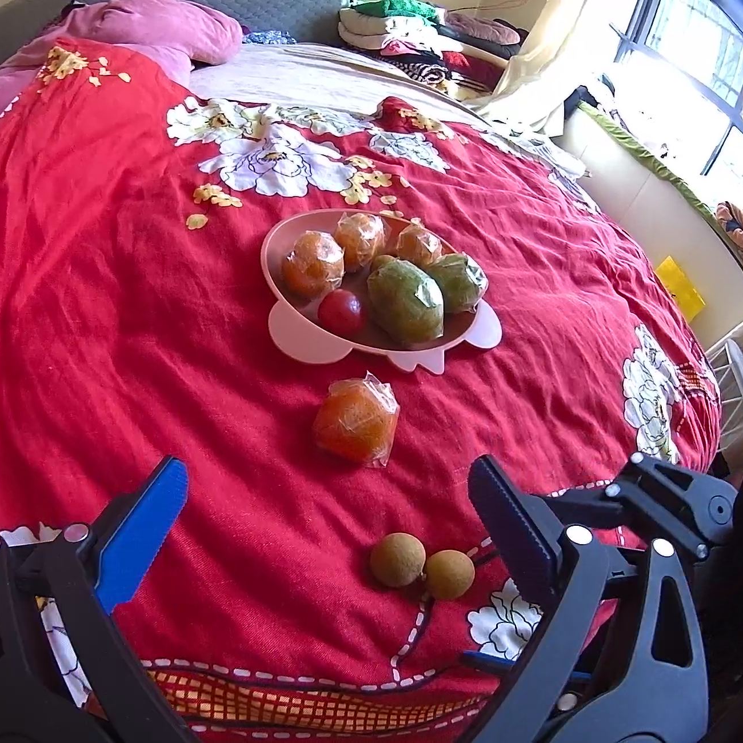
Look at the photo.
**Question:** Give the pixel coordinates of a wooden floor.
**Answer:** I don't see a wooden floor.

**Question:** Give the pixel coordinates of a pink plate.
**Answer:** 290,338

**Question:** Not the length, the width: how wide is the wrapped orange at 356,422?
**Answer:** 3.6 cm.

